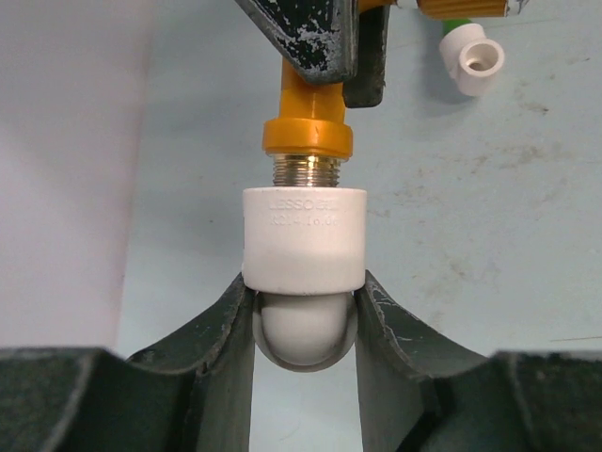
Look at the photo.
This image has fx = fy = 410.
est. length of the white elbow fitting at (303, 267): 0.06 metres
object width the white elbow fitting at (303, 267): 0.04 metres
depth reading for the white elbow fitting at (303, 267): 0.11 metres
